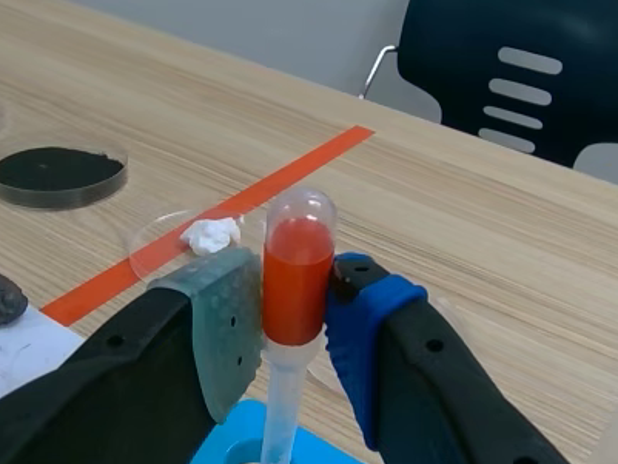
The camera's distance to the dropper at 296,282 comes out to 113 millimetres.
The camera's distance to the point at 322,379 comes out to 281 millimetres.
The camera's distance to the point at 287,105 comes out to 556 millimetres.
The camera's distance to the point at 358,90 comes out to 1242 millimetres.
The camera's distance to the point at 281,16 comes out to 1161 millimetres.
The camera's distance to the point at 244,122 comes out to 516 millimetres.
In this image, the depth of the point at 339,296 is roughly 109 millimetres.
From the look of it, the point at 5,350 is 278 millimetres from the camera.
